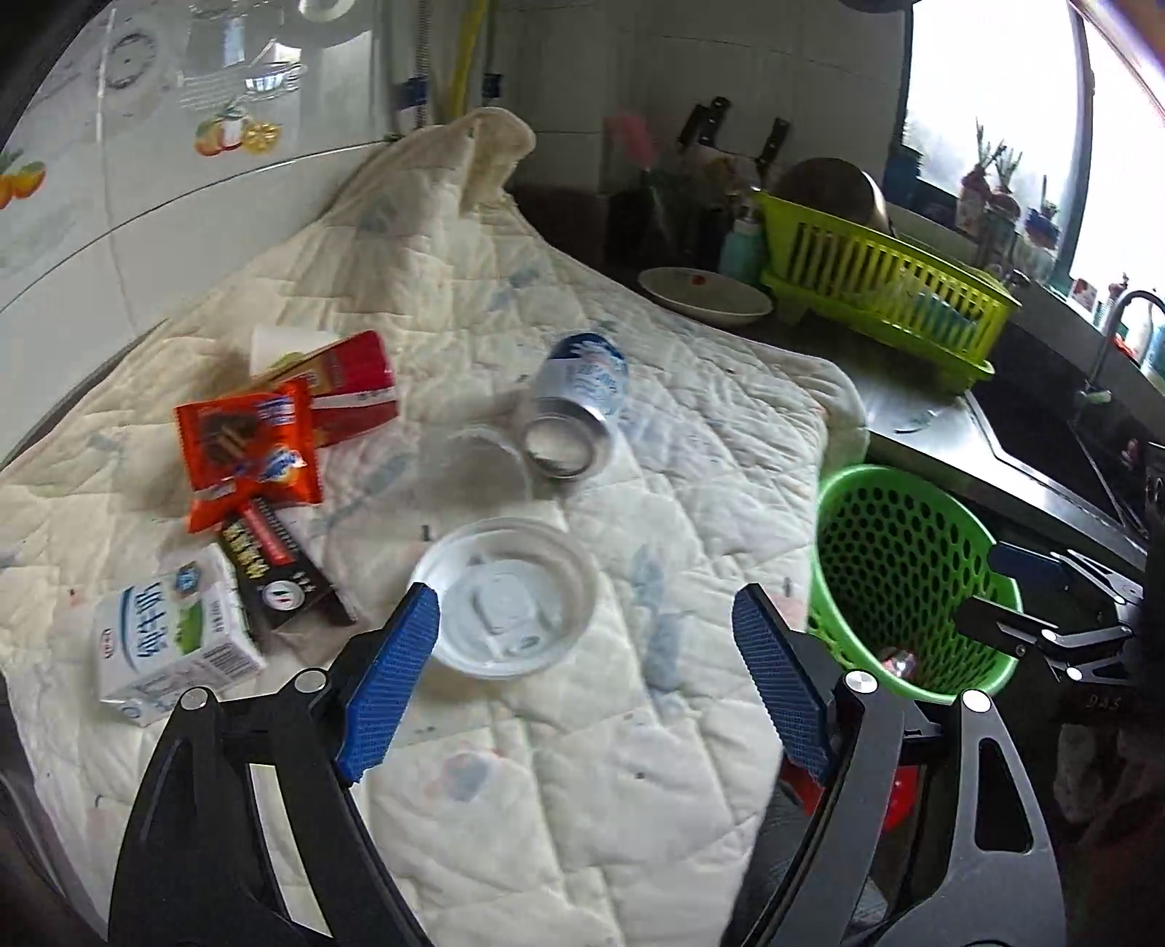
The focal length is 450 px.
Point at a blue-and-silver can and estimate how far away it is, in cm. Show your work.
Position in the image: (568, 416)
Edges: (527, 394), (617, 415)
Size in the image = sqrt((617 - 527)**2 + (415 - 394)**2) = 92 px
Real size ~ 5.6 cm
Depth = focal length * real size / size in the image = 450 * 5.6 / 92 = 27.4 cm
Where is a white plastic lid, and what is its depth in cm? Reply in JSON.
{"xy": [515, 586], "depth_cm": 23.0}
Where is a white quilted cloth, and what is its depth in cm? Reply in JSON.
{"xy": [588, 800], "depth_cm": 15.5}
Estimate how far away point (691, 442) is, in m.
0.335
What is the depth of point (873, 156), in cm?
55.7
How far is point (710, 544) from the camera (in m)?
0.267
